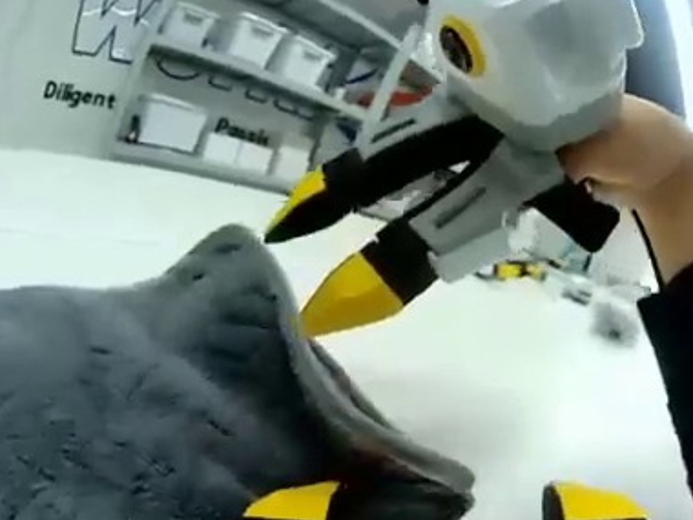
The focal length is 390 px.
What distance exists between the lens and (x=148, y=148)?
2015 millimetres

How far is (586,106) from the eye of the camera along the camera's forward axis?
13.2cm

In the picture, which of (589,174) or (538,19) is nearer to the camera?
(538,19)

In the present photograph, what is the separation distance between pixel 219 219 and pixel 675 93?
4.493 m

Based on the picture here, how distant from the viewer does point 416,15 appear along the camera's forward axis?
3339mm

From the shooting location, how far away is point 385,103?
8.061 ft

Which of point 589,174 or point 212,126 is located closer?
point 589,174

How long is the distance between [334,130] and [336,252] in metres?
2.711

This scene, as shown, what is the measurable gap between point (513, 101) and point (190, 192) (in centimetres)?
71.9

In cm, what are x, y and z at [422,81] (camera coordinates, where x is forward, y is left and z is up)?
(296.2, -54.9, 151.1)

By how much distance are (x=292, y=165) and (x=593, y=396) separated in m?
2.666

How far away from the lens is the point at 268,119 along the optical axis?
9.306 feet

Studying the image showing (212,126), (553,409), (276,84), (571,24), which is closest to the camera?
(571,24)

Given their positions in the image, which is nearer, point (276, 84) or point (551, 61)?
point (551, 61)

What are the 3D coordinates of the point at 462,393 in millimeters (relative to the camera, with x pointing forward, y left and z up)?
(276, -88, -103)

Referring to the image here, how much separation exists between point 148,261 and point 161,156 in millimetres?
2115

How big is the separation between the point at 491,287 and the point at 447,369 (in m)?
0.590

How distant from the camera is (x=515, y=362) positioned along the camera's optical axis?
1.273 feet

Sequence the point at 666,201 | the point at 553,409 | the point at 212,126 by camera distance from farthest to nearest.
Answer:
the point at 212,126
the point at 553,409
the point at 666,201

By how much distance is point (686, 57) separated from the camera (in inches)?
64.73

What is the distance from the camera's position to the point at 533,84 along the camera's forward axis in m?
0.130

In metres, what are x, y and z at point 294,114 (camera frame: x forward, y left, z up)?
(2.937, 0.457, 1.160)

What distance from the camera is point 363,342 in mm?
320
